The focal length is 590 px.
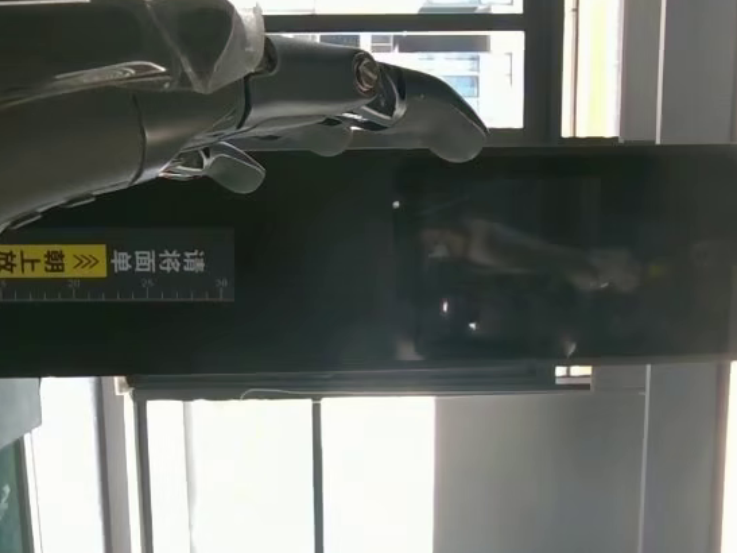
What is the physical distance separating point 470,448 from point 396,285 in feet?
7.245

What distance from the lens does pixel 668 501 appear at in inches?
90.74

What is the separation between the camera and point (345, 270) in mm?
389

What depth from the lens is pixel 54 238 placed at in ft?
1.215

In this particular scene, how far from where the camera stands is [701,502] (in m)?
2.304

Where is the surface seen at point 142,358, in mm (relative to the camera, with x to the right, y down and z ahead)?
(-153, 55, 383)

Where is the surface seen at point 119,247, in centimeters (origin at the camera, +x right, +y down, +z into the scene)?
(-16.4, -1.9, 37.5)

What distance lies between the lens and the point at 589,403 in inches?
95.43

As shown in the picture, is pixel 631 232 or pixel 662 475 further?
pixel 662 475

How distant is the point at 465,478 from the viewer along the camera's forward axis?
8.048ft

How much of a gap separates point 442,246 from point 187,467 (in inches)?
99.01

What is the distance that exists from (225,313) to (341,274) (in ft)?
0.267

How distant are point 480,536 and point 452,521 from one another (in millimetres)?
135

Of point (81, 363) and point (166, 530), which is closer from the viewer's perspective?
point (81, 363)

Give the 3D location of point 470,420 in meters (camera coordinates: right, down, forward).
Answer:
(0.420, 0.595, 2.439)

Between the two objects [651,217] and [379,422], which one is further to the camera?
[379,422]

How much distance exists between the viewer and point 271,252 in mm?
384

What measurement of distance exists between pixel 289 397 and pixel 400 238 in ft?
7.364

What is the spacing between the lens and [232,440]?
8.410 feet

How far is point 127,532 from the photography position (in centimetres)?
238.1

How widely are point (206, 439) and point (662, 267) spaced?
2.460 meters
